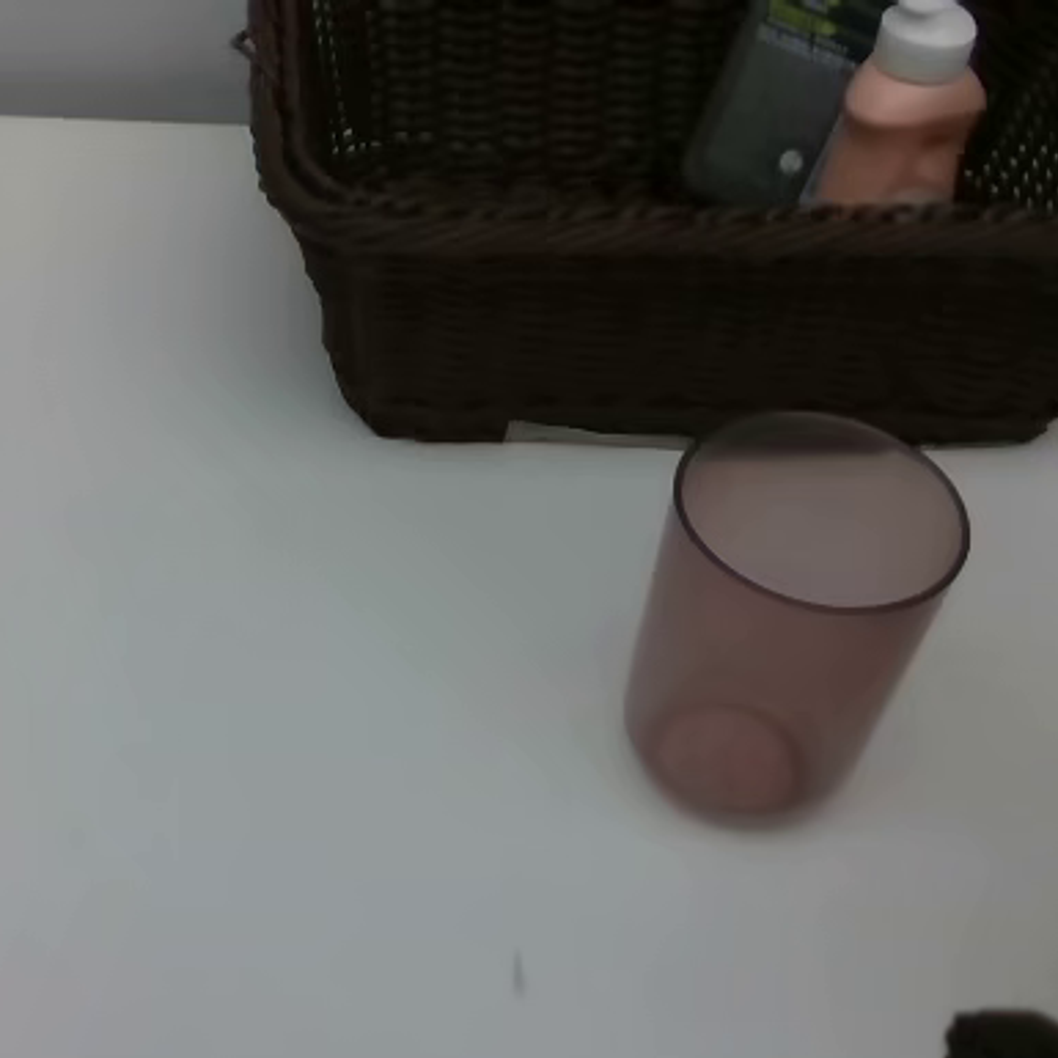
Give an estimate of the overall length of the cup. 0.107 m.
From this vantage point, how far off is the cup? 0.377 m.
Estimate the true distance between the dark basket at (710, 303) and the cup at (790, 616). 0.141 m.
